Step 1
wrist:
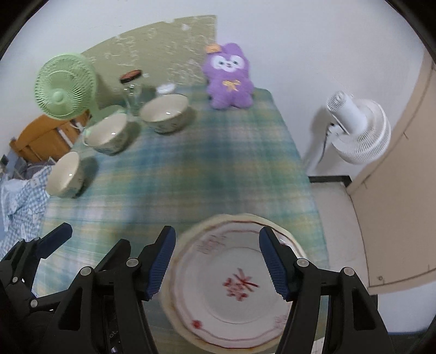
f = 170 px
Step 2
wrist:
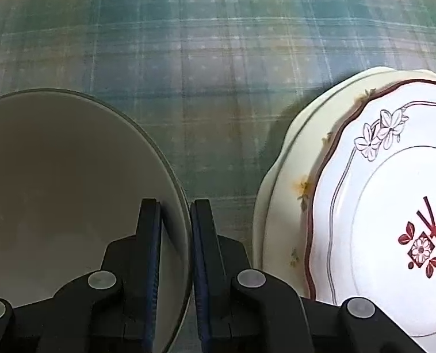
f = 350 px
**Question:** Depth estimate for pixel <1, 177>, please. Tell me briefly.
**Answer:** About 14 centimetres from the camera.

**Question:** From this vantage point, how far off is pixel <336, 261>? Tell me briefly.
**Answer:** Looks like 16 centimetres.

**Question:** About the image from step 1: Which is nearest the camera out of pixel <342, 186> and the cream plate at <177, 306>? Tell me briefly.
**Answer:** That's the cream plate at <177, 306>.

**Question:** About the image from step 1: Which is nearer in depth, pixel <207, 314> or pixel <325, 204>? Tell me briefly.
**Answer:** It's pixel <207, 314>.

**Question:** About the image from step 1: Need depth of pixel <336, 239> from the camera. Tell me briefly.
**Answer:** Approximately 90 centimetres.

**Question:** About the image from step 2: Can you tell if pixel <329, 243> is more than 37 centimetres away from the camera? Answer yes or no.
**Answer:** no

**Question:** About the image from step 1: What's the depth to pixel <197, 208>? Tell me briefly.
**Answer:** About 29 centimetres from the camera.

